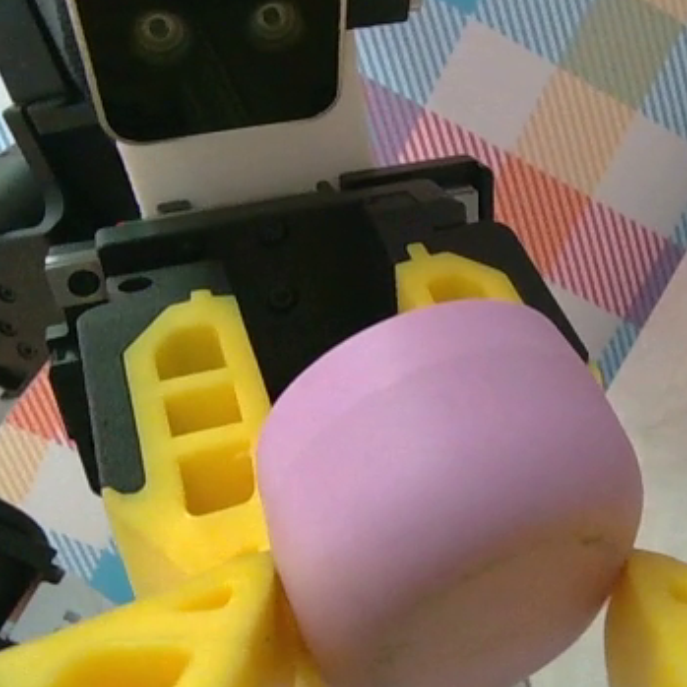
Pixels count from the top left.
Prompt: How far are the pincers' tips from the case, in m? No need to be exact. Answer in a sentence.
Response: The case is 0.03 m away.

